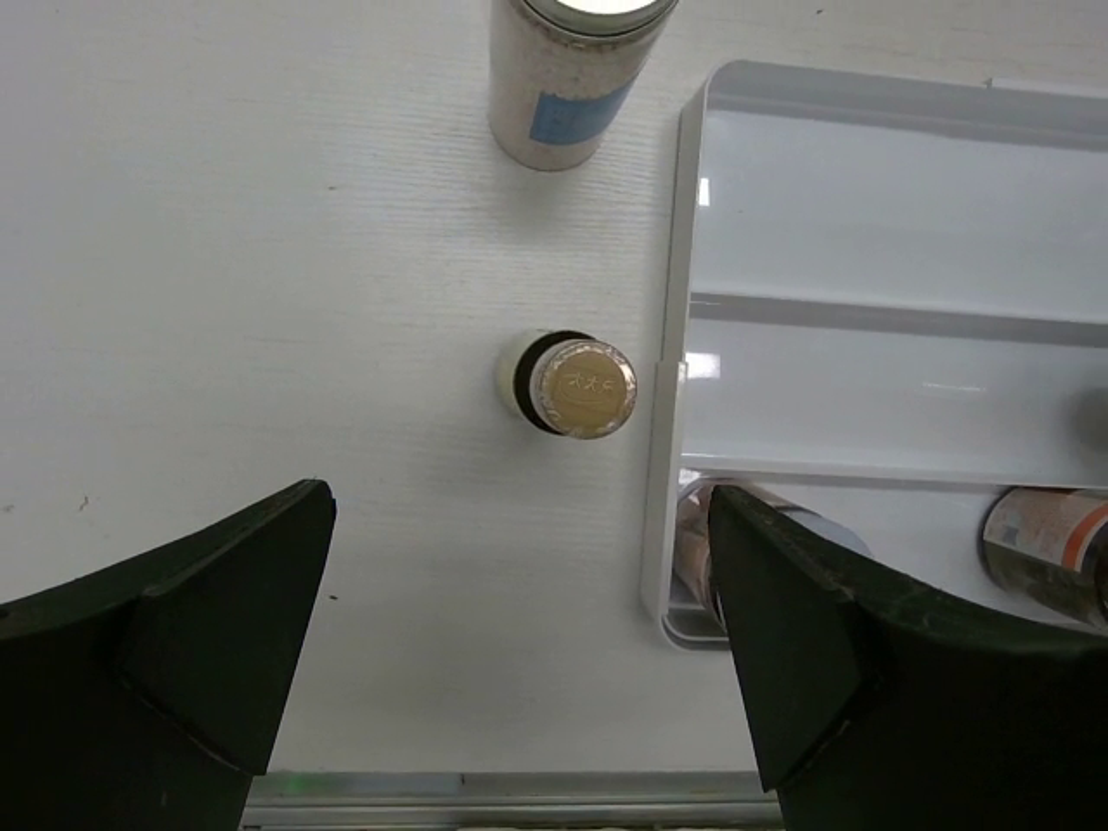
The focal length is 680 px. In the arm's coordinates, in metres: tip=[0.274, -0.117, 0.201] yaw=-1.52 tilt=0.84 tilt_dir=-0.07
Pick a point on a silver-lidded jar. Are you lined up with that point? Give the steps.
Silver-lidded jar: at (566, 59)
Going straight down, the gripper lands at: (483, 436)
Offset right in the image ≈ 0.022 m
Offset up in the image ≈ 0.126 m
Image right, in the arm's axes = (cos(yaw), sin(yaw)) = (cos(-1.52), sin(-1.52)) = (0.051, -0.999)
Image up, in the arm's axes = (-sin(yaw), cos(yaw)) = (0.999, 0.051)
Move = offset right × image right + offset up × image up = 0.022 × (0.051, -0.999) + 0.126 × (0.999, 0.051) = (0.127, -0.016) m
Target = tip + move = (0.274, -0.117) + (0.127, -0.016) = (0.401, -0.133) m
Distance to move = √(0.127² + (-0.016)²) = 0.128 m
Lined up (within 0.02 m)? 0.128 ≥ 0.02, so no
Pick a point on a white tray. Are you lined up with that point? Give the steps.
White tray: at (887, 338)
Going straight down, the gripper lands at: (483, 436)
Offset right in the image ≈ 0.206 m
Offset up in the image ≈ 0.049 m
Image right, in the arm's axes = (cos(yaw), sin(yaw)) = (cos(-1.52), sin(-1.52)) = (0.051, -0.999)
Image up, in the arm's axes = (-sin(yaw), cos(yaw)) = (0.999, 0.051)
Move = offset right × image right + offset up × image up = 0.206 × (0.051, -0.999) + 0.049 × (0.999, 0.051) = (0.059, -0.203) m
Target = tip + move = (0.274, -0.117) + (0.059, -0.203) = (0.333, -0.320) m
Distance to move = √(0.059² + (-0.203)²) = 0.211 m
Lined up (within 0.02 m)? 0.211 ≥ 0.02, so no
